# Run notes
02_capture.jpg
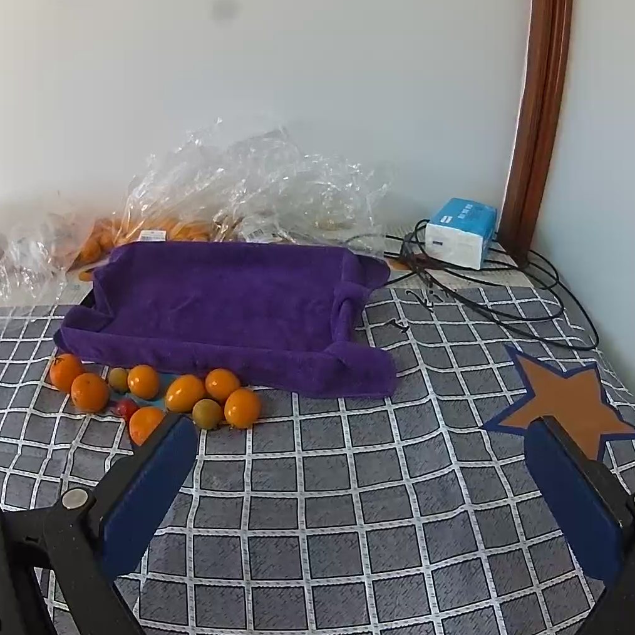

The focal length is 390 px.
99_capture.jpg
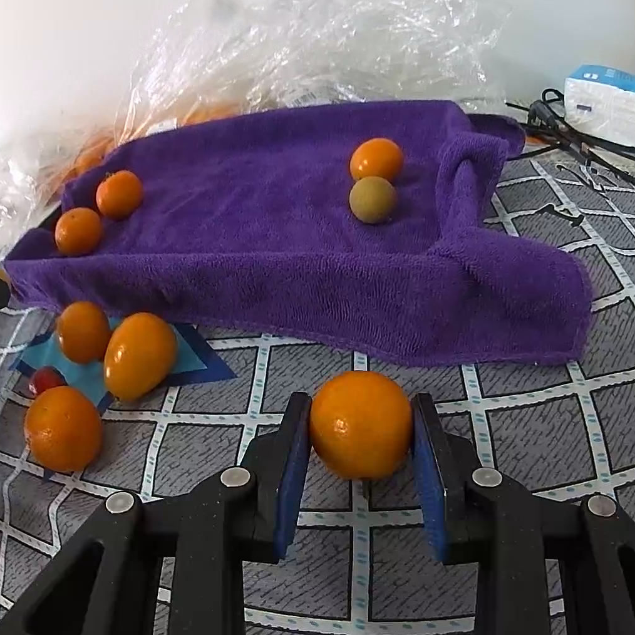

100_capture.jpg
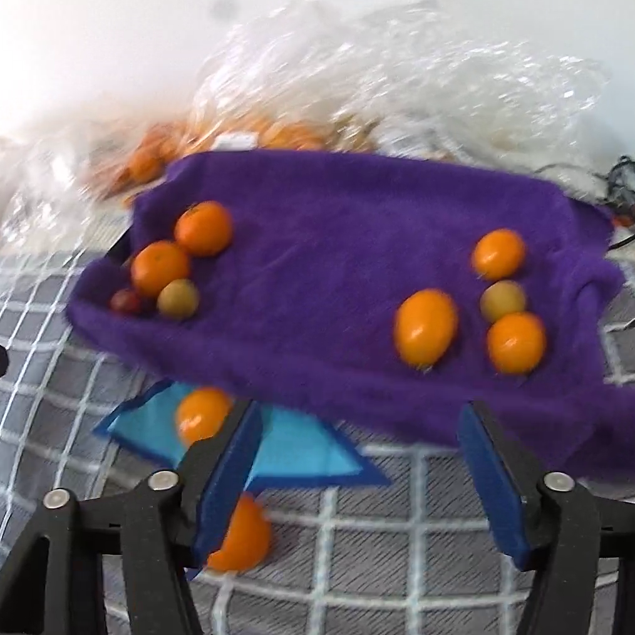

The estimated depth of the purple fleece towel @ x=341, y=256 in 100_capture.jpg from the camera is 0.268 metres.
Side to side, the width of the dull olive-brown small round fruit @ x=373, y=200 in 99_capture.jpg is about 0.026 metres.
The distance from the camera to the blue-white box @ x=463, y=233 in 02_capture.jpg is 0.534 metres.
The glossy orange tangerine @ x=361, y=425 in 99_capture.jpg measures 0.028 metres across.
